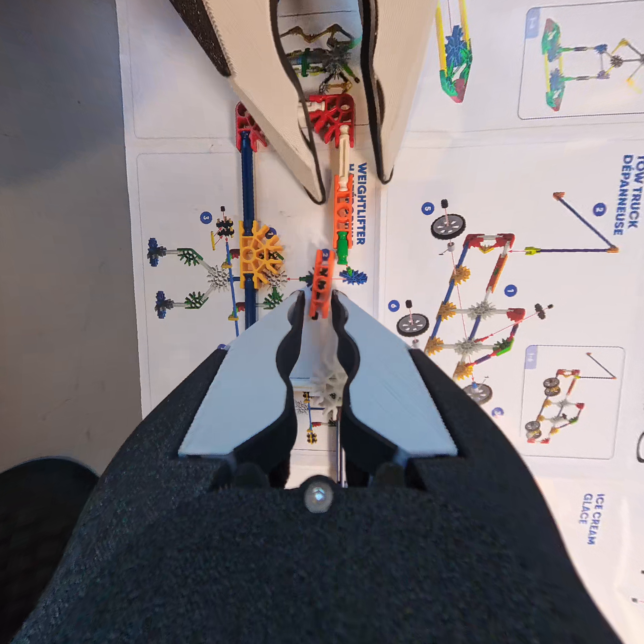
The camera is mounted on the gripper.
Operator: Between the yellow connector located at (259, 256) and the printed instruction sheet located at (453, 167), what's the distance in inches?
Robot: 4.6
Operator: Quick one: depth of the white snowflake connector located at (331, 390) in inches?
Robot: 6.2
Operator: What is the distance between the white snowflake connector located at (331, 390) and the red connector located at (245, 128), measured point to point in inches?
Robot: 5.9
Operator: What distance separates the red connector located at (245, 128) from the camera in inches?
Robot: 5.7
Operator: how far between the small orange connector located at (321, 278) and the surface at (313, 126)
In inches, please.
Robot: 3.2
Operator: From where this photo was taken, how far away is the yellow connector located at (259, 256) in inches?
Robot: 6.1
